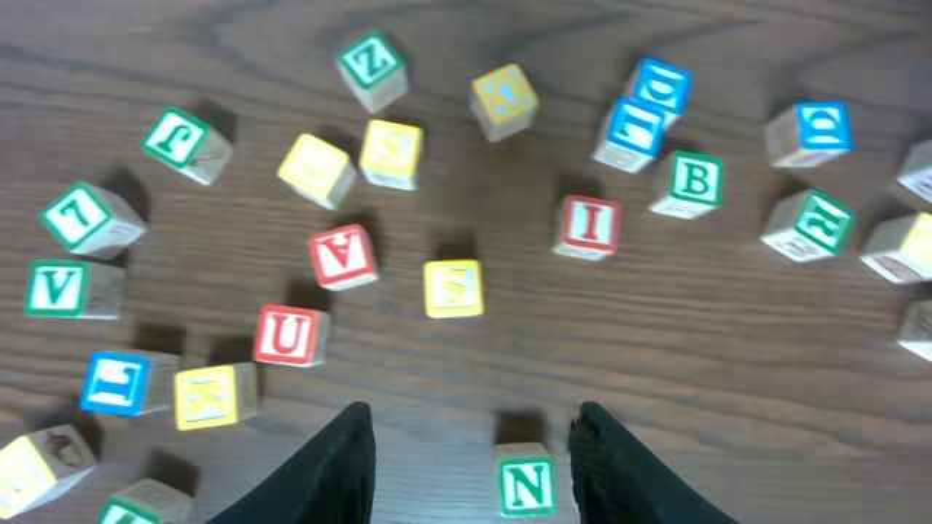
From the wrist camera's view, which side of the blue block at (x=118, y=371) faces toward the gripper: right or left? right
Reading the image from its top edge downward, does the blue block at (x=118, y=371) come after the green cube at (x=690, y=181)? yes
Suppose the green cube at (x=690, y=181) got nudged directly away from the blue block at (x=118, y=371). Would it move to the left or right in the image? right
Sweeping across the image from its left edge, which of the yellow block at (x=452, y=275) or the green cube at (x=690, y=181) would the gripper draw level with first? the yellow block
